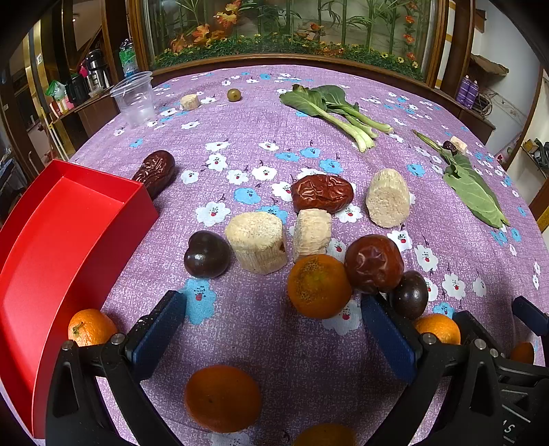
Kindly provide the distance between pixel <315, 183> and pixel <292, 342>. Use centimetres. 9.7
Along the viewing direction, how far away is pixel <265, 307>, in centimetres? 11.0
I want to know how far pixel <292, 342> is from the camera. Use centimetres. 9.8
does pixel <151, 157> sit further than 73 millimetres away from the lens yep
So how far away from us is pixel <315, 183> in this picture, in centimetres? 13.3
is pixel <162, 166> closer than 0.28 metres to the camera yep
